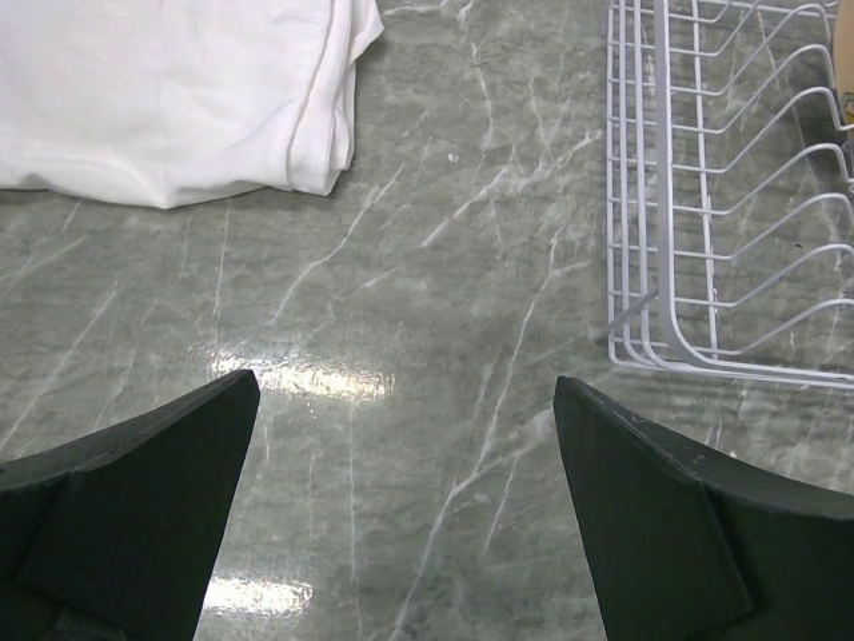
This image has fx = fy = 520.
- gripper lateral delta to the dish rack at (x=730, y=230): 211 millimetres right
- the dish rack at (x=730, y=230) depth along approach from the fingertips: 195 millimetres
